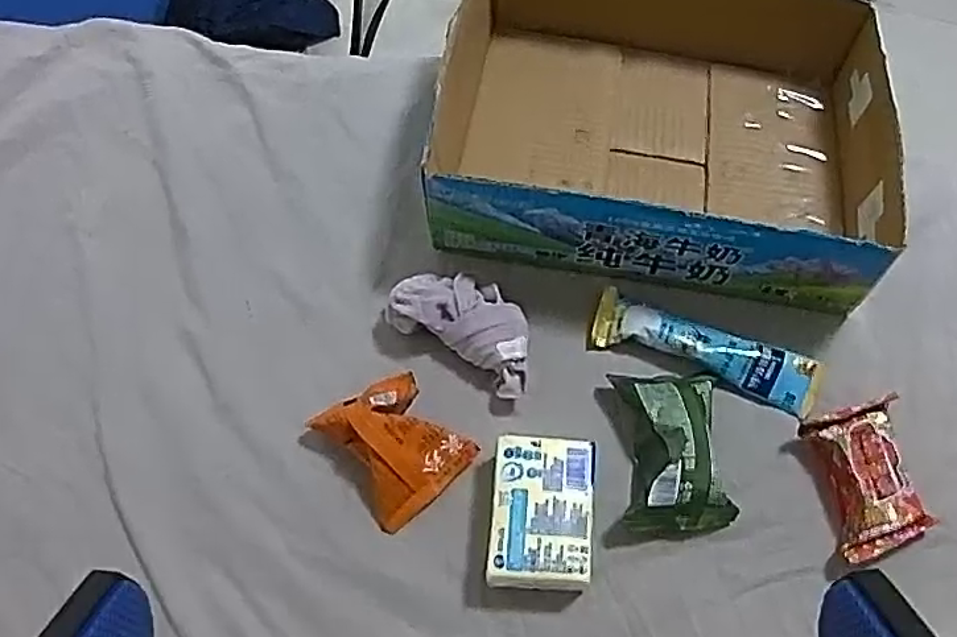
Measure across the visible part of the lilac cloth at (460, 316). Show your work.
Real span ~ 9.7 cm
Edges: (405, 279), (525, 361)
Span in pixels = sqrt((525 - 405)**2 + (361 - 279)**2) = 145 px
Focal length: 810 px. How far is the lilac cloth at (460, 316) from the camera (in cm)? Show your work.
Depth = focal length * real span / span in pixels = 810 * 9.7 / 145 = 54.2 cm
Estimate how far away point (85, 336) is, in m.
0.55
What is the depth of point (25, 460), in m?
0.50
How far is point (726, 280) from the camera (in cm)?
55.3
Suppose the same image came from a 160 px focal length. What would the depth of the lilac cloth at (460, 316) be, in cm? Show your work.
Depth = focal length * real span / span in pixels = 160 * 9.7 / 145 = 10.7 cm
